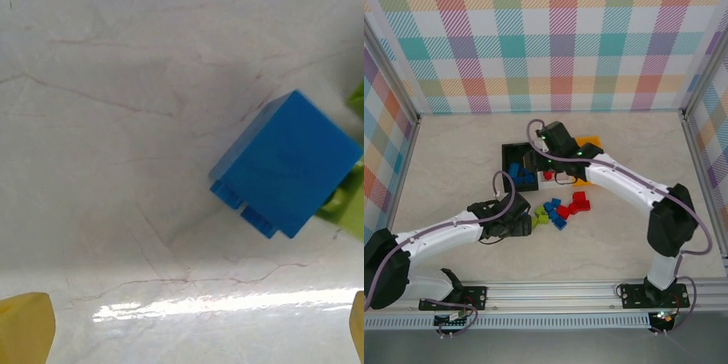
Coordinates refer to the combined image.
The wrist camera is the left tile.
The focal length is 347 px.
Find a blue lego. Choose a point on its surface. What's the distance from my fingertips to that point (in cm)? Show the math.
Where the fingertips would meet: pixel (201, 310), depth ≈ 9.3 cm
Blue lego: pixel (287, 163), depth ≈ 11.2 cm
Forward = object depth - fingertip depth = 11.2 - 9.3 = 1.9 cm
Right of the fingertips ≈ 2.8 cm
Down from the fingertips ≈ -4.0 cm
Total distance = √(forward² + right² + down²) = √(1.9² + 2.8² + (-4.0)²) = 5.2 cm
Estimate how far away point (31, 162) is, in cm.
13.4
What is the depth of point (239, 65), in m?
0.14
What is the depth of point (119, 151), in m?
0.14
